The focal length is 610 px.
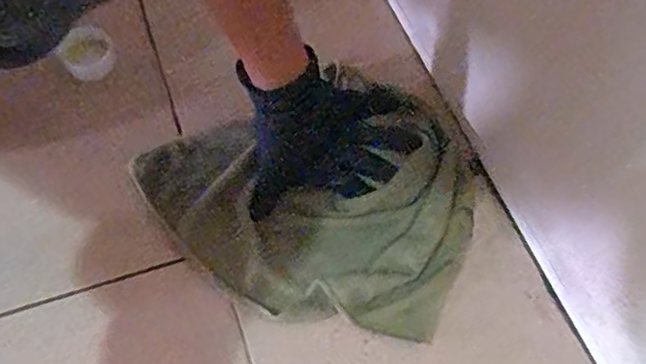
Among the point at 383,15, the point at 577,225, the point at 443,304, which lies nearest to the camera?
the point at 577,225

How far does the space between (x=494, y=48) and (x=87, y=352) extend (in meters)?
0.413

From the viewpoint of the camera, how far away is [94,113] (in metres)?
0.575

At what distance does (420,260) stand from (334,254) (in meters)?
0.077

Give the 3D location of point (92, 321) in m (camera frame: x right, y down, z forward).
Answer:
(-0.190, 0.115, 0.498)

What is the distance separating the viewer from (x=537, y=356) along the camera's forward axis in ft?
1.646

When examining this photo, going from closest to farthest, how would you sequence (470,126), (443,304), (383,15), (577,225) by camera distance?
(577,225) → (443,304) → (470,126) → (383,15)

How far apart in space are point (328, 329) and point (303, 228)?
8.9 cm

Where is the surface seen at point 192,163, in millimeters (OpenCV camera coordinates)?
(-120, -17, 557)

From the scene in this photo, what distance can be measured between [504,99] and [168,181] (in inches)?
11.90

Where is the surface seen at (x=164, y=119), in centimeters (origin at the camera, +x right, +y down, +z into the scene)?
(-15.2, -6.1, 58.2)

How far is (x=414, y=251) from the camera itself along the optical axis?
20.70 inches

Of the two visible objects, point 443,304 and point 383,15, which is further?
point 383,15

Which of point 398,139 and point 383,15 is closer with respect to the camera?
point 398,139

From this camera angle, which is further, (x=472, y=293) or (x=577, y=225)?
(x=472, y=293)

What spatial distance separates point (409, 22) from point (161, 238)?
1.064 feet

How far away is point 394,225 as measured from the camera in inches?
20.98

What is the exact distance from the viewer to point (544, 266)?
52.4cm

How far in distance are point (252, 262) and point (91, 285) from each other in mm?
137

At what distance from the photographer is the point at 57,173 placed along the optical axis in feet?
1.807

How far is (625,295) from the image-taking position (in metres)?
0.442

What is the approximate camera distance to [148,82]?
59.9cm

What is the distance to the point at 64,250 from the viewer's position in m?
0.524
